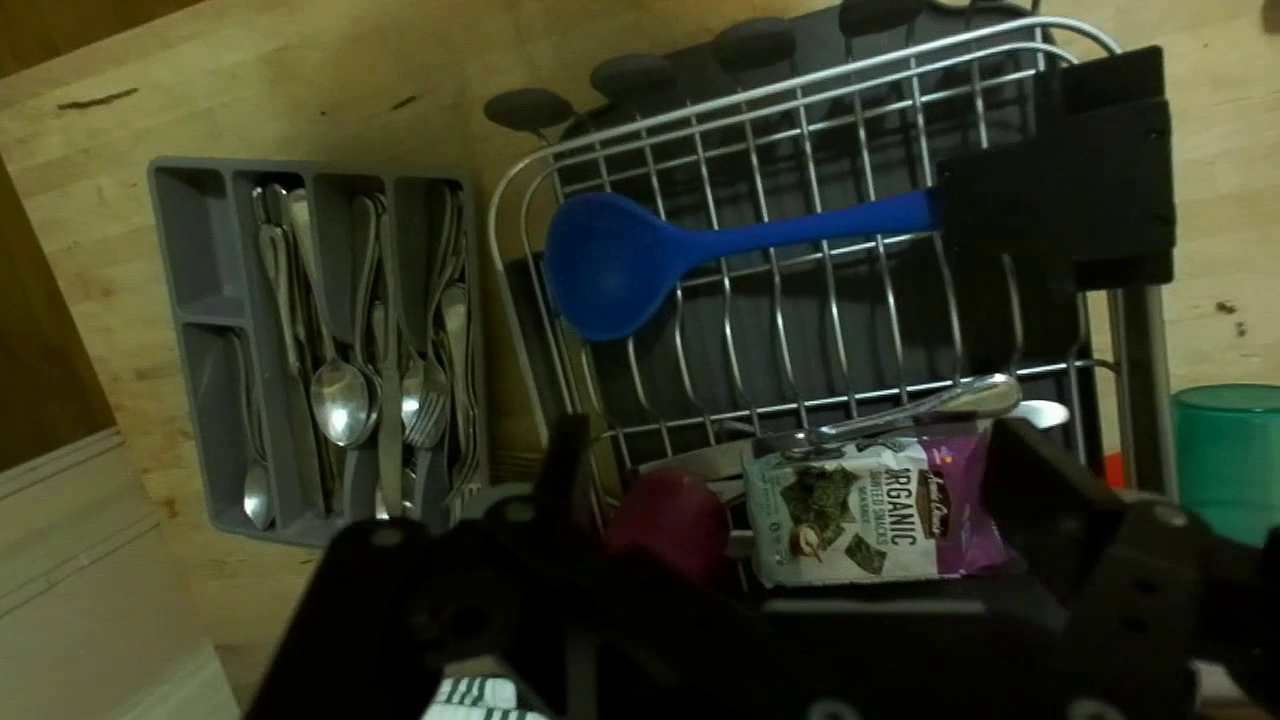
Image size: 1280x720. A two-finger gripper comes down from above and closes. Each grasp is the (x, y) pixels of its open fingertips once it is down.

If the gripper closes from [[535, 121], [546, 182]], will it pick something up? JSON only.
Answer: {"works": false, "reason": "finger_hits_object"}

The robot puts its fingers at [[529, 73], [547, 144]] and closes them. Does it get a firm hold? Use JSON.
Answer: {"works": true}

